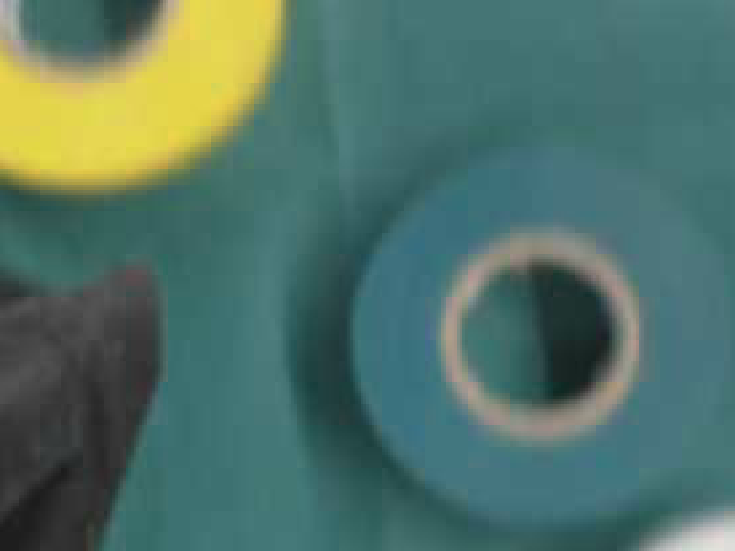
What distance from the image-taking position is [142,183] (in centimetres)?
34.3

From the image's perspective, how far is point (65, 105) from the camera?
0.325 m

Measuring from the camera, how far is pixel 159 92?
32.5cm

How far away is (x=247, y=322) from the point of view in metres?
0.342

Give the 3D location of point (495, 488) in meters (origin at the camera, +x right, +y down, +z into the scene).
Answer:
(0.025, 0.042, 0.334)

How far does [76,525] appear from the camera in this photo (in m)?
0.144

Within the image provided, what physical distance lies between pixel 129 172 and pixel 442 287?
6.5cm

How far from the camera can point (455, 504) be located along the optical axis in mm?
333

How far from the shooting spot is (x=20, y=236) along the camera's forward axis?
342 millimetres

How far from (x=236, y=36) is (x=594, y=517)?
0.384 ft

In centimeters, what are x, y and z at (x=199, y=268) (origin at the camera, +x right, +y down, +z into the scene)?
(-3.4, -0.1, 34.2)

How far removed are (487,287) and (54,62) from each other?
3.77 inches

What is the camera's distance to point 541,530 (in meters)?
0.341

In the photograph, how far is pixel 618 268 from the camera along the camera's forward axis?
1.099 feet

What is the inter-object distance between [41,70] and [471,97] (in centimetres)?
8.5

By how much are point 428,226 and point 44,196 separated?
0.077 m

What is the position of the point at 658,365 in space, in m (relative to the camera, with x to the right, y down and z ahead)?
(0.058, 0.018, 0.334)
